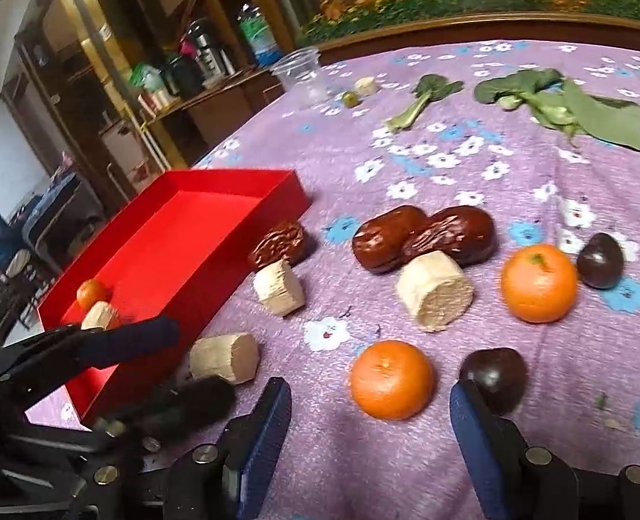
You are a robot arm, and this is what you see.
1. What distance is point (277,26) from the camera at, in cm?
129.7
2. Would you say point (178,190) lies more than 24 cm from where the camera is?
yes
3. How far is point (500,13) from me, looking through this camera, in cm?
88.7
4. I'd like the distance from the camera to point (613,212). (in cm)
15.8
5. Depth reading at point (130,172), in cm?
396.5
6. which is nearer, point (376,376) or point (526,112)
point (376,376)
